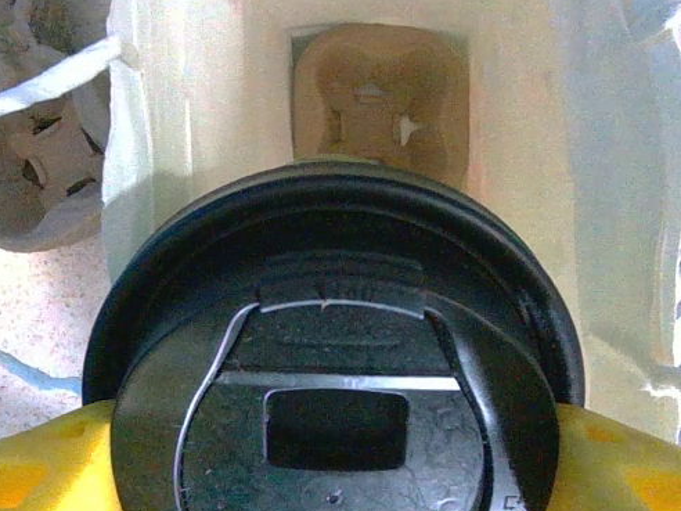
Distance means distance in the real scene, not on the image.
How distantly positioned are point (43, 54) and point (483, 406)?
0.314m

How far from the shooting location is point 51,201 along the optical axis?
1.108 feet

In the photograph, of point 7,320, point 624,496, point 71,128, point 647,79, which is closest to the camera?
point 624,496

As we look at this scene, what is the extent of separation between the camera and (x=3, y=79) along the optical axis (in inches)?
11.58

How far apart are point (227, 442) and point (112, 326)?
2.9cm

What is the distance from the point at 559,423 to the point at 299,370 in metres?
0.041

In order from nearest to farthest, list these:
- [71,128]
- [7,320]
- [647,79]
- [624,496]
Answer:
[624,496] < [647,79] < [71,128] < [7,320]

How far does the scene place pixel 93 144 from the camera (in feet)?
1.100

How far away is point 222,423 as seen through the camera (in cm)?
7.5

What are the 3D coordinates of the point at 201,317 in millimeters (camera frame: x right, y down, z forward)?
(-19, 8, 71)

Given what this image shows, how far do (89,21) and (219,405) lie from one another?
382 mm

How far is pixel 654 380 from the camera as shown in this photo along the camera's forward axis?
0.111m

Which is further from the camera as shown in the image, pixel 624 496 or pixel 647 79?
pixel 647 79

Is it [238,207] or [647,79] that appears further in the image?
[647,79]

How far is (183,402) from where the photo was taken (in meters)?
0.075

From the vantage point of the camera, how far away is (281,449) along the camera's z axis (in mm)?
79

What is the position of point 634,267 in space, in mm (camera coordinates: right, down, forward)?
(67, 3, 123)

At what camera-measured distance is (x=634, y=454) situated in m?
0.074

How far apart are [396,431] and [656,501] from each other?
0.033m

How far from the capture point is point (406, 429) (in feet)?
0.253

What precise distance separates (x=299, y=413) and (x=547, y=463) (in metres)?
0.038

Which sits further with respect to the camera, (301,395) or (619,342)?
(619,342)

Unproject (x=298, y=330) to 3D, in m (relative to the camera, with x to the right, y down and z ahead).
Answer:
(-0.006, 0.010, 0.072)
